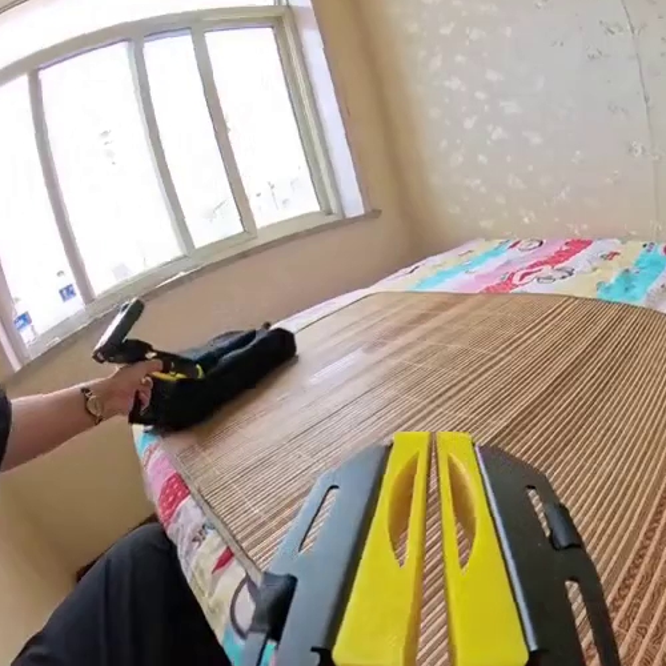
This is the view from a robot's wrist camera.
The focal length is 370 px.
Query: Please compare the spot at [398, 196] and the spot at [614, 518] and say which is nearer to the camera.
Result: spot at [614, 518]
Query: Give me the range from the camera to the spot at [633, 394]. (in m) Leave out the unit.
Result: 0.427
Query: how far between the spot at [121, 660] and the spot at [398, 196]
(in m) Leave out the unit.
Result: 2.487
